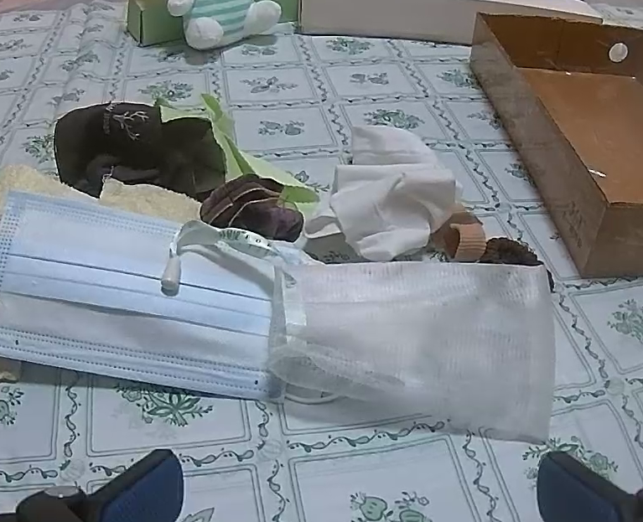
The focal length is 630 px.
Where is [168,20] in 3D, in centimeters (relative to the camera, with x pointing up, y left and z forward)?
(26.8, 17.2, 64.8)

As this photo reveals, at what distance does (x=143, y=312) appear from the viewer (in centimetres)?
31.9

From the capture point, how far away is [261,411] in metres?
0.316

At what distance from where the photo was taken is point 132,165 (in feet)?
1.371

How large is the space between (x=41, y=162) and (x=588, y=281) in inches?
16.85

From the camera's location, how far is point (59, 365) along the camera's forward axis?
1.018 ft

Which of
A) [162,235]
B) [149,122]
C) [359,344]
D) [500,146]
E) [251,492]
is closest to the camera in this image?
[251,492]

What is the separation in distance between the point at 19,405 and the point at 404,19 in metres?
0.570

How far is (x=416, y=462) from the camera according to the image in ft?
0.978

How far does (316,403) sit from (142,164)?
0.207 metres

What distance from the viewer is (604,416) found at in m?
0.317

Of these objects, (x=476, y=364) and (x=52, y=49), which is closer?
(x=476, y=364)

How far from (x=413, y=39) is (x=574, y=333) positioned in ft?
1.464

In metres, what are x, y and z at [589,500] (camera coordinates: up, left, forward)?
(-0.046, -0.051, 0.106)

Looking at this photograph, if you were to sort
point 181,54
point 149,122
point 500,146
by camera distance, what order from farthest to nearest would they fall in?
point 181,54, point 500,146, point 149,122

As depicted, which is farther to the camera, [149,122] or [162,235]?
[149,122]

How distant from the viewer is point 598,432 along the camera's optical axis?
310 millimetres

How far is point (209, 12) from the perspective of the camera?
0.612 metres

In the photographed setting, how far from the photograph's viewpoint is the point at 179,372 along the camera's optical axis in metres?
0.317

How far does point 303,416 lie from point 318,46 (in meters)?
0.470

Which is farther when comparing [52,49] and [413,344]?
[52,49]

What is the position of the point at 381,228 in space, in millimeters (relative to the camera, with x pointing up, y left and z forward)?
(21, -38, 394)

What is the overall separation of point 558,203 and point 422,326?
188 millimetres
